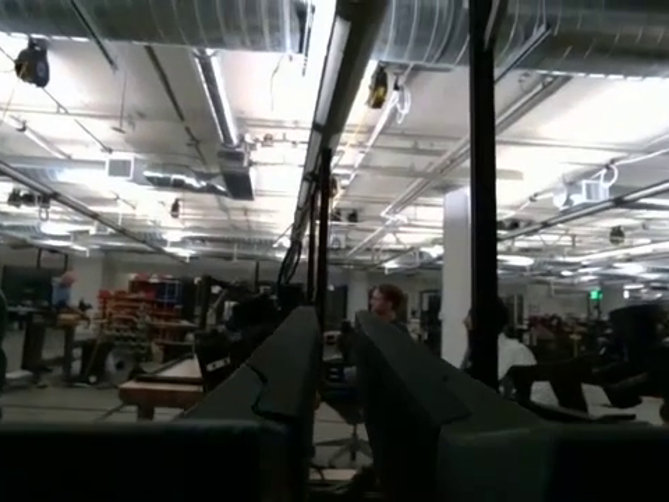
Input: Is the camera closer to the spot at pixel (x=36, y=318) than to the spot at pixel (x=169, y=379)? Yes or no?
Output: no
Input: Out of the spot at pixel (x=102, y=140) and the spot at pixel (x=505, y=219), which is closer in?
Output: the spot at pixel (x=102, y=140)
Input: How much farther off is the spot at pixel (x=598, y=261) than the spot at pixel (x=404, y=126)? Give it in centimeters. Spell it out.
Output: one hundred twenty-six centimetres
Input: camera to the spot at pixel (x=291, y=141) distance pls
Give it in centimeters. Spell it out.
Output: four hundred forty-eight centimetres
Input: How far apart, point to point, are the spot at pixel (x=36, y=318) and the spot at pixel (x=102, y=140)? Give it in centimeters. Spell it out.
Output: two hundred forty-one centimetres
